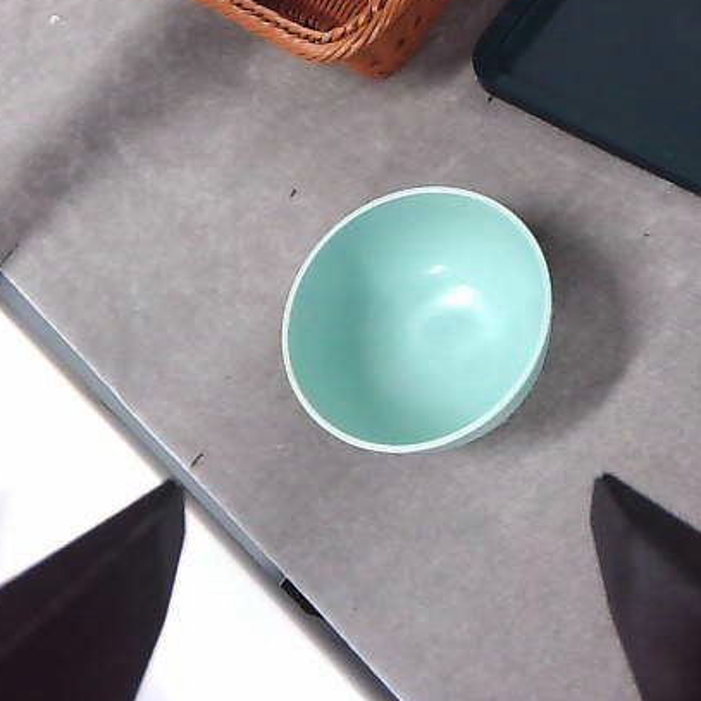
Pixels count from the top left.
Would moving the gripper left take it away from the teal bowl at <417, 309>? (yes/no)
yes
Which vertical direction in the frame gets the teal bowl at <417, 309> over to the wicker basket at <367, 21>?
up
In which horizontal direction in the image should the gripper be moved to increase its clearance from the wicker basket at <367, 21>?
right
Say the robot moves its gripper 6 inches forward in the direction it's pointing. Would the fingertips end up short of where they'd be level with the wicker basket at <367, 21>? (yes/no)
yes
